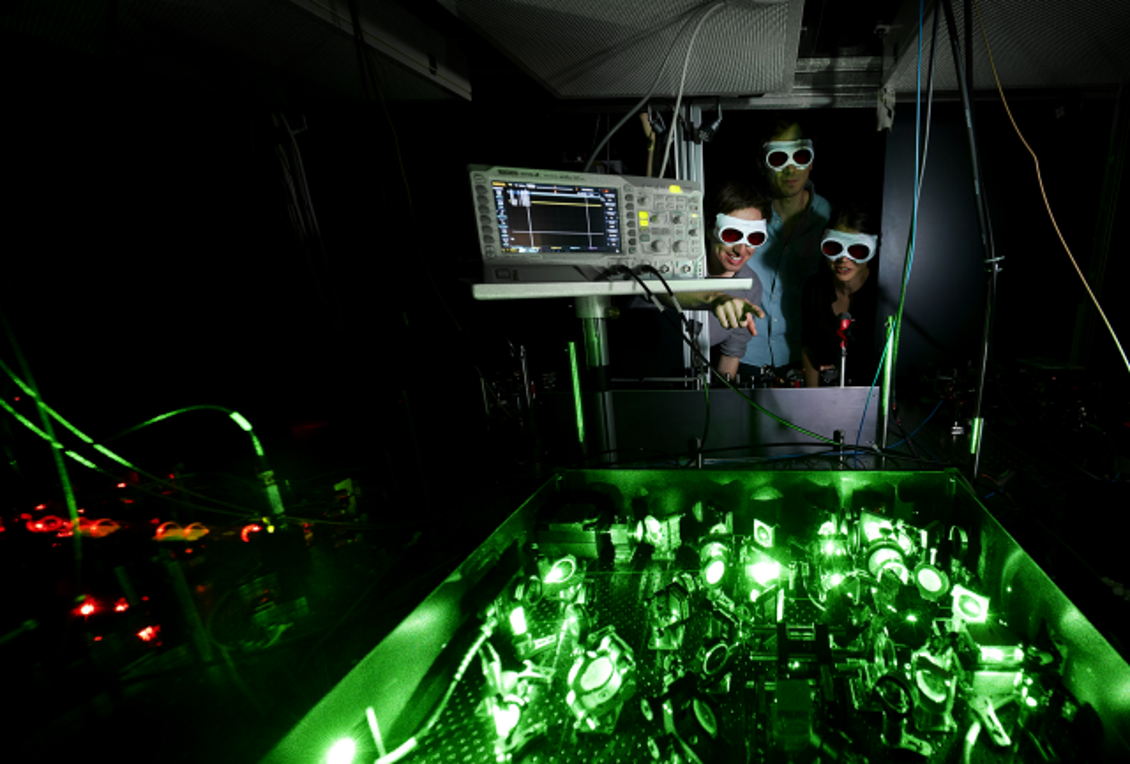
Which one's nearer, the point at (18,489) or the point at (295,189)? The nearer to the camera, of the point at (18,489) and the point at (295,189), is the point at (18,489).
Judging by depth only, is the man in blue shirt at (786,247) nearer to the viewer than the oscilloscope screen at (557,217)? nope
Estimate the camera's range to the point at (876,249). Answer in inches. From the lens, the point at (876,249) is about 58.8 in away.
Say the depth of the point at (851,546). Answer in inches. In this image, the depth of the point at (851,546) is roughly 21.7 in.
